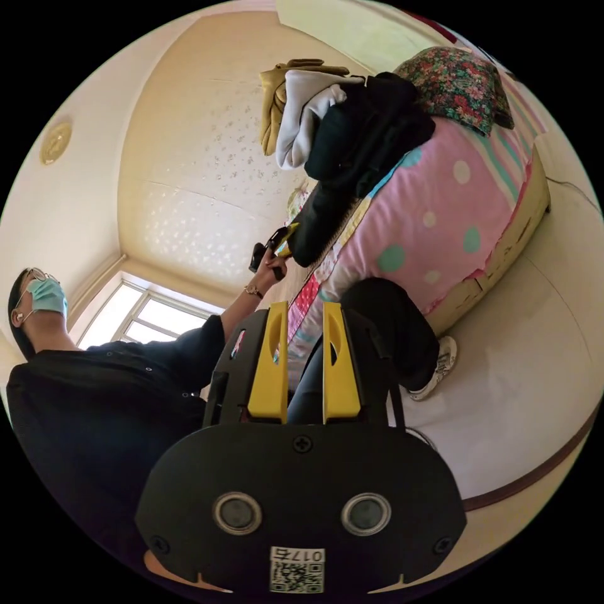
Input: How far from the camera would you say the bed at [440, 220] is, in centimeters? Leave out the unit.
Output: 23
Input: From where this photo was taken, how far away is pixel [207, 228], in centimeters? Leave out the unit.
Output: 178
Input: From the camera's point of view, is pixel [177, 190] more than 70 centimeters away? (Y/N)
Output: Y
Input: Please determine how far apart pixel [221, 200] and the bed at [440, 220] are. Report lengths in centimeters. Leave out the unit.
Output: 200
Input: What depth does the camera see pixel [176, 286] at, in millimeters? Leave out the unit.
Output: 2125
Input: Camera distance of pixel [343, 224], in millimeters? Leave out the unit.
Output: 349
